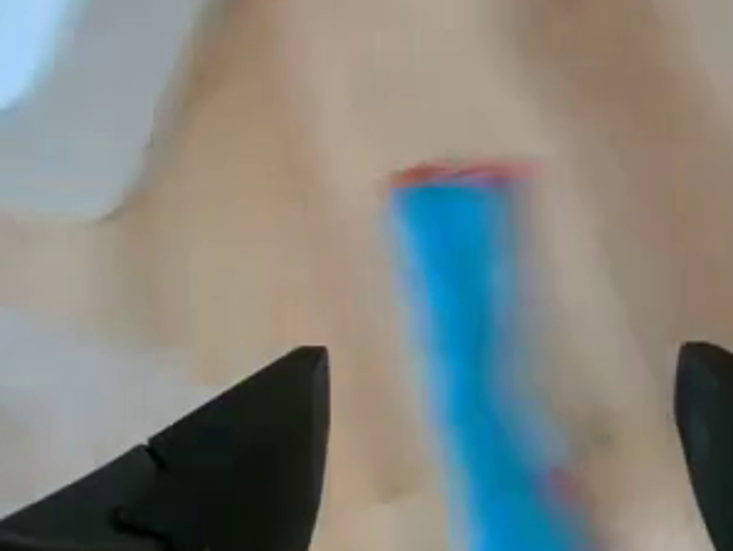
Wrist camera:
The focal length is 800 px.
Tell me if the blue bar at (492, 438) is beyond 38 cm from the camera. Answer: no
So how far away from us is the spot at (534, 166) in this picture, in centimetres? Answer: 21.7 cm
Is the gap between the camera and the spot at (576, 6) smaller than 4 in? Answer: no
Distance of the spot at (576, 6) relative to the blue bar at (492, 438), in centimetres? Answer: 12.1 cm
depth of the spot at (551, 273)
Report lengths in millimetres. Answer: 211 mm
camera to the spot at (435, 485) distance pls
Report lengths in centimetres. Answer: 22.0 cm
